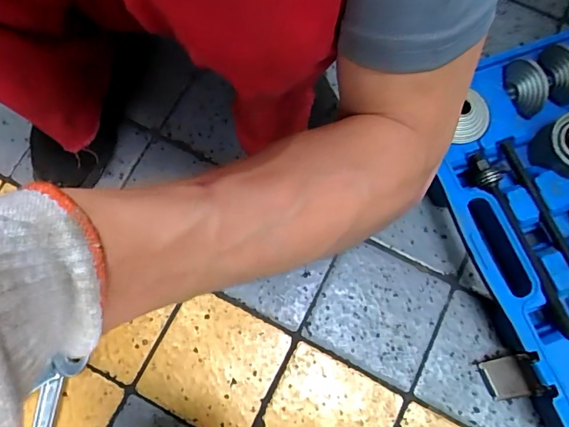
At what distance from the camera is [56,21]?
1.229 feet

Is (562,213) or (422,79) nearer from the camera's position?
(422,79)

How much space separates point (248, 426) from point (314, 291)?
7.26 inches

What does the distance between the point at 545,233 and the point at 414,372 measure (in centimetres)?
24.6

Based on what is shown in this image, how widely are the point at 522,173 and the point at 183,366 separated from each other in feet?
1.669

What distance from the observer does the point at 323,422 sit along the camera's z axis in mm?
533

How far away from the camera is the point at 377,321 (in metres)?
0.570

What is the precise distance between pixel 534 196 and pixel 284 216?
0.483 metres

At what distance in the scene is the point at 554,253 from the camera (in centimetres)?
57.8

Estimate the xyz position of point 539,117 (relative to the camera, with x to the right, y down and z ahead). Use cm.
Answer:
(34.0, -12.9, 59.9)

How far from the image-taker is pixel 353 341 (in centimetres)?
56.1

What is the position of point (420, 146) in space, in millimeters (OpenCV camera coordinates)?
(81, -40, 266)

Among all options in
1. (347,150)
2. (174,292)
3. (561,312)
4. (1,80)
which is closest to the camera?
(174,292)

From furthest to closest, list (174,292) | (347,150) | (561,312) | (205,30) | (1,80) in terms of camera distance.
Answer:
(561,312)
(1,80)
(347,150)
(205,30)
(174,292)

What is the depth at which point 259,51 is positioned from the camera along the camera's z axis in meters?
0.224

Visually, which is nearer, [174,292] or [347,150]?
[174,292]

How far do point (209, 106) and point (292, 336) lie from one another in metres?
0.350

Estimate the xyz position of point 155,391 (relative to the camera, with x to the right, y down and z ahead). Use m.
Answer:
(-0.160, 0.220, 0.528)

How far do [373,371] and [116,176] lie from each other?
433 millimetres

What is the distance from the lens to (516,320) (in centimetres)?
53.0

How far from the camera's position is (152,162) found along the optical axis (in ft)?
2.004

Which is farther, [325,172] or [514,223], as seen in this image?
[514,223]

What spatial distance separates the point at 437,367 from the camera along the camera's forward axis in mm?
553
